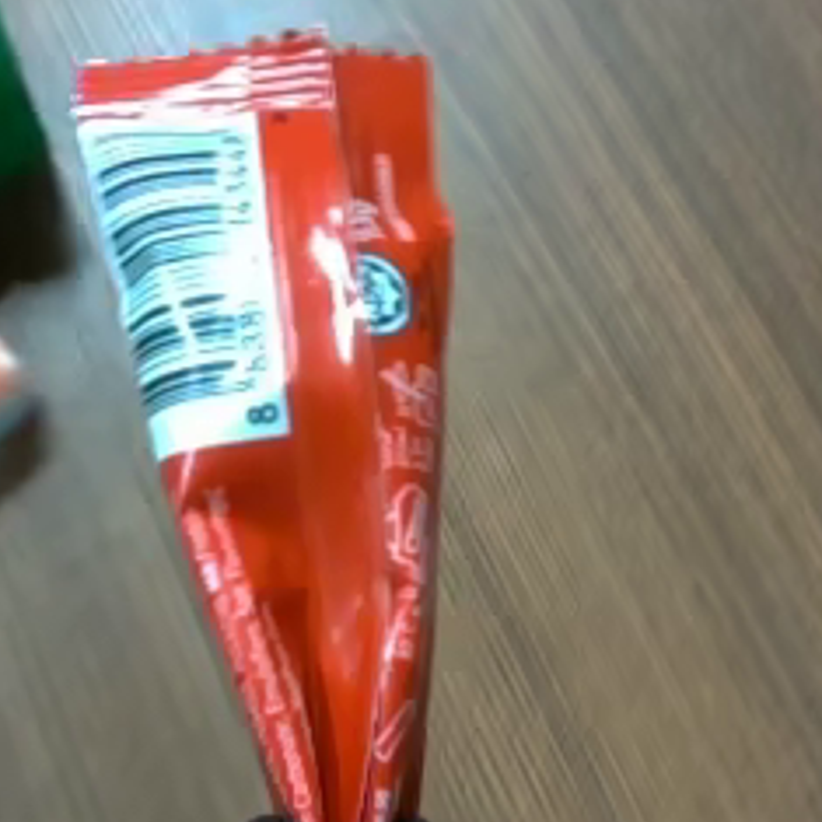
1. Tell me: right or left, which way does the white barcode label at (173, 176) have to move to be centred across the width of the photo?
Right.
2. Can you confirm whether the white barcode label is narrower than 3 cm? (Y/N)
Y.
